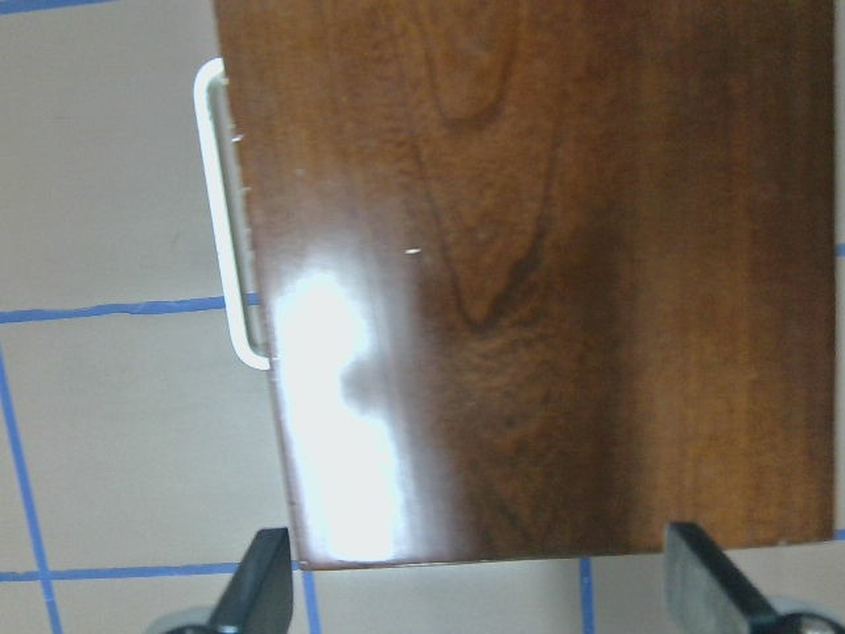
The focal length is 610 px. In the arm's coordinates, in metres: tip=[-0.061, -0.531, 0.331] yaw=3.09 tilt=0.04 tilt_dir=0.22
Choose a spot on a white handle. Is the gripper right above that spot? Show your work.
White handle: pixel (209, 78)
Going straight down, the gripper lands at: (465, 409)
Error right in the picture ≈ -0.130 m
Error up in the picture ≈ 0.165 m
Picture right, in the arm's axes = (cos(yaw), sin(yaw)) = (cos(3.09), sin(3.09)) = (-0.999, 0.052)
Picture up, in the arm's axes = (-sin(yaw), cos(yaw)) = (-0.052, -0.999)
Move = error right × picture right + error up × picture up = -0.130 × (-0.999, 0.052) + 0.165 × (-0.052, -0.999) = (0.121, -0.172) m
Goal = tip + move = (-0.061, -0.531) + (0.121, -0.172) = (0.060, -0.703) m
Distance to move = √(0.121² + (-0.172)²) = 0.210 m
Lined up (within 0.02 m)? 0.210 ≥ 0.02, so no
